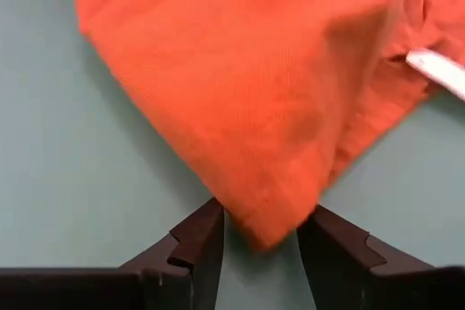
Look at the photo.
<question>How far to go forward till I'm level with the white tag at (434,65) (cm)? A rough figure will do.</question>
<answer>About 3 cm, forward only.</answer>
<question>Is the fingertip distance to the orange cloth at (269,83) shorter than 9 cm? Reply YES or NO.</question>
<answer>YES</answer>
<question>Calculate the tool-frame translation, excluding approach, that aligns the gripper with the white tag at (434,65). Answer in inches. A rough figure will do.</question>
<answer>It's 3 in to the right and 2 in up.</answer>
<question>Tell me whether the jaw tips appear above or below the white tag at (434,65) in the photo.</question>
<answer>In the photo, the jaw tips are below the white tag at (434,65).</answer>
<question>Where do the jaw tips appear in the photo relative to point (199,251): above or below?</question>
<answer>The jaw tips appear above point (199,251) in the photo.</answer>
